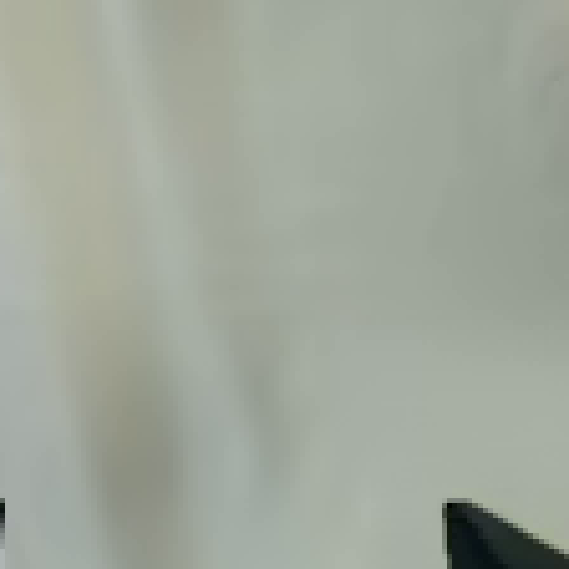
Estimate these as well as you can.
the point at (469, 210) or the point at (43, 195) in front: point at (469, 210)
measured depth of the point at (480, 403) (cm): 26.2
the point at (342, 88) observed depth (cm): 26.8
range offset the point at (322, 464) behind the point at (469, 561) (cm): 12.1
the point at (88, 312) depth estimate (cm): 35.9
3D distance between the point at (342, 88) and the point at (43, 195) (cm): 13.2
